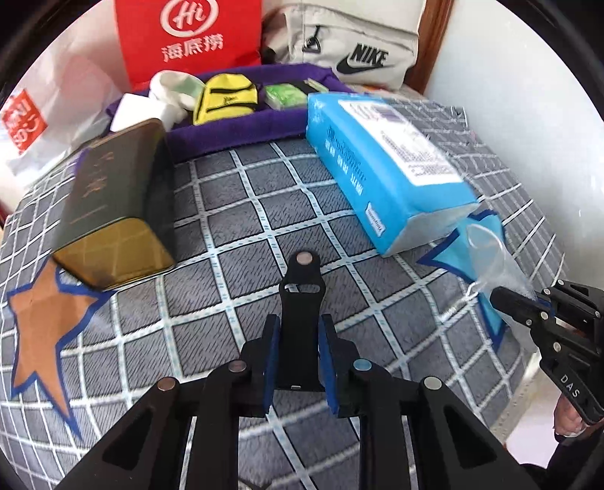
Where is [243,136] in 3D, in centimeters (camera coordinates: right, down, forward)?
(-5.6, -10.7, 20.6)

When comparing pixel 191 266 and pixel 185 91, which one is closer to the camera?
pixel 191 266

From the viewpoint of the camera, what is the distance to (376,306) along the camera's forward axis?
144 mm

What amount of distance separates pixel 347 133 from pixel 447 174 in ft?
0.269

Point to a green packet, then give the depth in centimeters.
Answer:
(285, 96), 24.8 centimeters

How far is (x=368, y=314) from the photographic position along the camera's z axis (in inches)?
5.55

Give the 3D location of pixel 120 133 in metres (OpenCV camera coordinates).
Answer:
(-0.150, -0.097, 0.134)

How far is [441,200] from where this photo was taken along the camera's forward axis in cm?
13.1

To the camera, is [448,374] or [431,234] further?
[431,234]

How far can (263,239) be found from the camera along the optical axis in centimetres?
16.4

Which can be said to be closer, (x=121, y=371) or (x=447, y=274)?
(x=121, y=371)

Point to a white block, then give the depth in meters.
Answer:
[131,107], 0.176 meters

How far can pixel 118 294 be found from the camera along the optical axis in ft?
0.418

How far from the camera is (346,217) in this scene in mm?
184

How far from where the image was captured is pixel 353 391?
67 mm

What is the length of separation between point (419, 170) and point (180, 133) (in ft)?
0.661

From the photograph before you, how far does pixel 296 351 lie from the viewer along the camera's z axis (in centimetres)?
11.3

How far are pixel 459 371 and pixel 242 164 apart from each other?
0.253 meters

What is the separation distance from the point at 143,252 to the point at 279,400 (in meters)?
0.118
